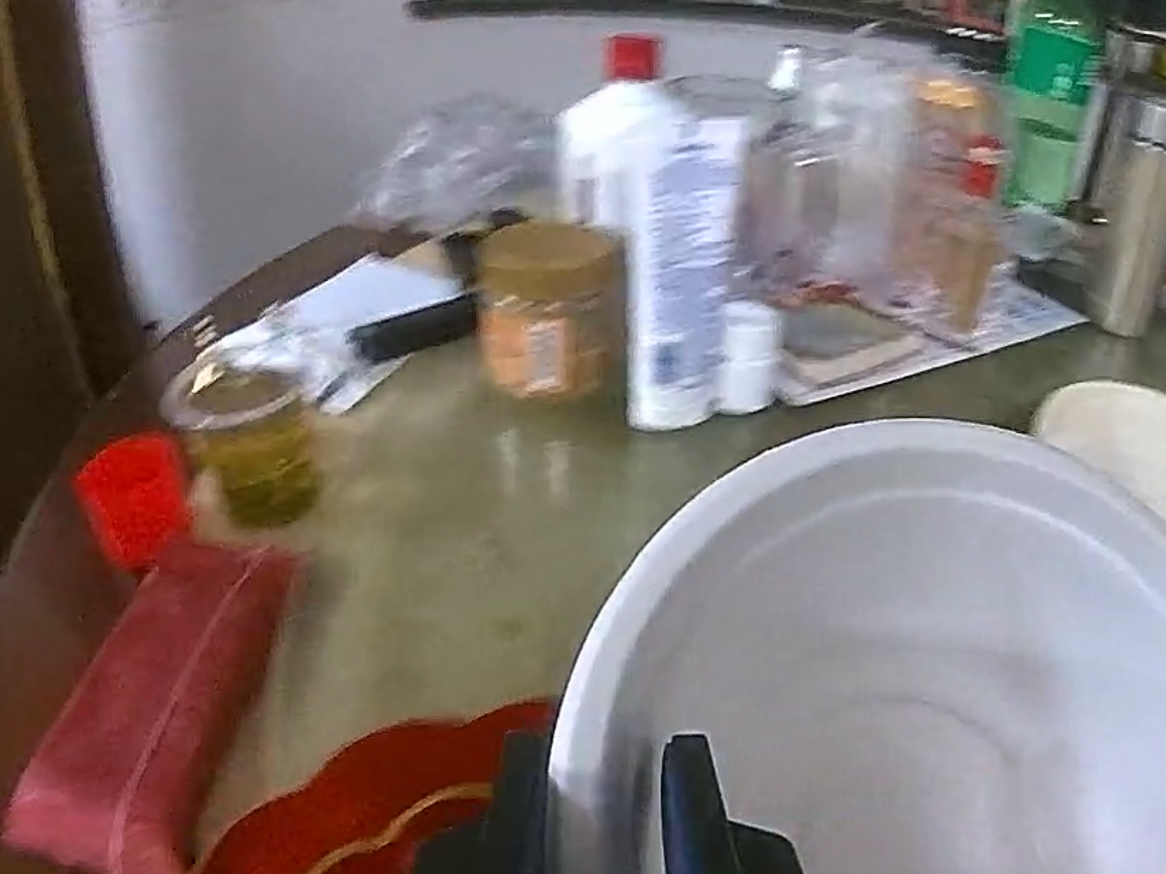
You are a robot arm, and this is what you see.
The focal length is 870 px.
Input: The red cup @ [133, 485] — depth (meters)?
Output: about 0.394 metres
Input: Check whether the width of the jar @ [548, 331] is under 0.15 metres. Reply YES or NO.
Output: YES
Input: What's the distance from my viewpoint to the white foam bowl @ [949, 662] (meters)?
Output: about 0.155 metres
